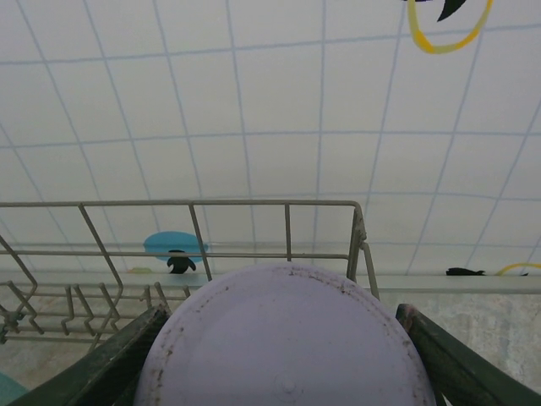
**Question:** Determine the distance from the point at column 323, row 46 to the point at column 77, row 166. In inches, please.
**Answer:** About 12 in.

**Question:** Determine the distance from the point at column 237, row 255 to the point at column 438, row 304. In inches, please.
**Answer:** About 10 in.

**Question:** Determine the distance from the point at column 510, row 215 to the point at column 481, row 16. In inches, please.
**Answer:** About 9 in.

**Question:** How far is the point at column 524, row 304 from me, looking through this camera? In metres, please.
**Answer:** About 0.38 m.

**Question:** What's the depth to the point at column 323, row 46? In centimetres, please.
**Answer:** About 29 cm.

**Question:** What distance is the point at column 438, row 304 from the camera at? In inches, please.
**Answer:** About 15 in.

